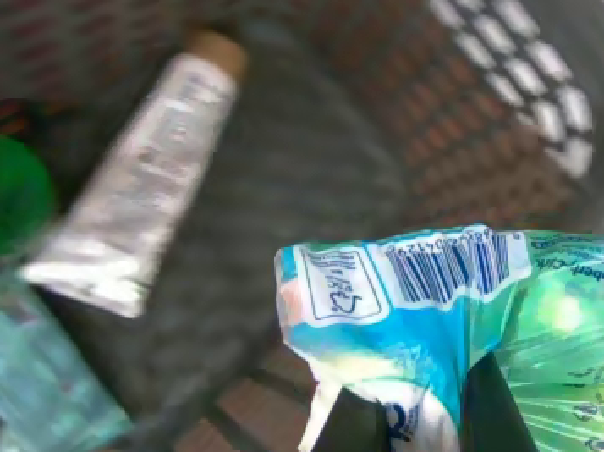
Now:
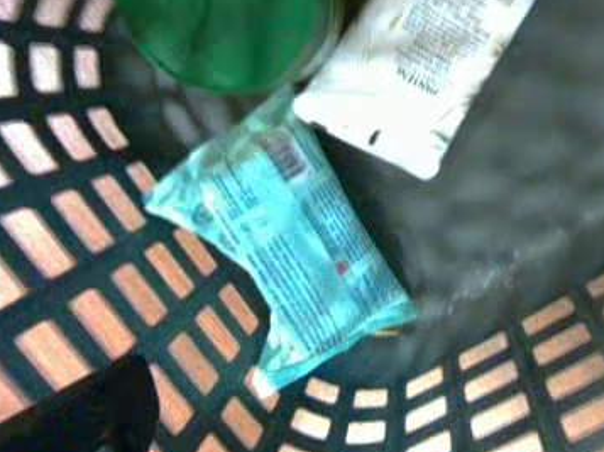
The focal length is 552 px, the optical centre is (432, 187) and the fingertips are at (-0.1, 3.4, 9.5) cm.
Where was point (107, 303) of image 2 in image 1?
out of view
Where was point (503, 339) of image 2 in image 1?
[206, 421]
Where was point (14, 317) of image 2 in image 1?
out of view
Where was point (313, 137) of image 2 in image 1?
[38, 295]
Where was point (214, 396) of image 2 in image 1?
out of view
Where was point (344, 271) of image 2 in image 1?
[69, 390]
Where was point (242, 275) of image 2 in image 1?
out of view
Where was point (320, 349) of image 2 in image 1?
out of view
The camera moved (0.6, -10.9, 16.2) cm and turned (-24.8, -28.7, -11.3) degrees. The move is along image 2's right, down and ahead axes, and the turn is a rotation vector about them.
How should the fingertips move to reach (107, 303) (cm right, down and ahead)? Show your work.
In image 1: out of view, so can't triangulate
Estimated depth ≈ 20.0 cm
Right of the camera ≈ -11.9 cm
Down from the camera ≈ 4.3 cm
From the fingertips = (right, down, depth) − fingertips = (-11.9, 4.3, 20.0) − (-0.1, 3.4, 9.5) = (-11.8, 0.9, 10.5) cm
Is that point where the fingertips would close? no
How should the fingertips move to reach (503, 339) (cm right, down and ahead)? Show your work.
In image 1: (206, 421)
Lens distortion: small
With the camera's turn undone = (206, 421) rotated by (24.8, 28.7, 11.3) degrees = (488, 143)
Parallax in y = 143 − 339 = -196 px
Pixels from centre = 143 − 187 = -44 px
Depth = (focal length × move down − pixels from centre × move ahead) ÷ parallax = (552 × (-10.9) − (-44) × 16.2) ÷ (-196) = (-6016.8 − (-712.8)) ÷ (-196) = -5304 ÷ (-196) = 27.1 cm
Right of the camera = (x − centre x) × depth ÷ focal length = (503 − 432) × 27.1 ÷ 552 = 3.5 cm
Down from the camera = (y − centre y) × depth ÷ focal length = (339 − 187) × 27.1 ÷ 552 = 7.5 cm
From the fingertips = (right, down, depth) − fingertips = (3.5, 7.5, 27.1) − (-0.1, 3.4, 9.5) = (3.6, 4.1, 17.6) cm
Is that point where the fingertips would close? no
